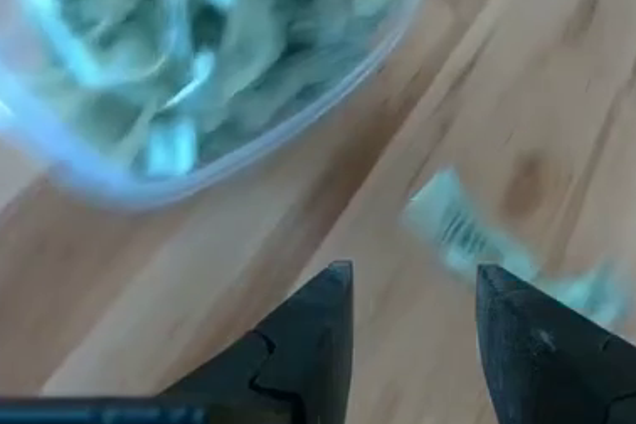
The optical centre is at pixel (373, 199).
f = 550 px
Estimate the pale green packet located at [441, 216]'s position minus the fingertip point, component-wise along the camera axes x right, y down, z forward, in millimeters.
(18, -12, 110)
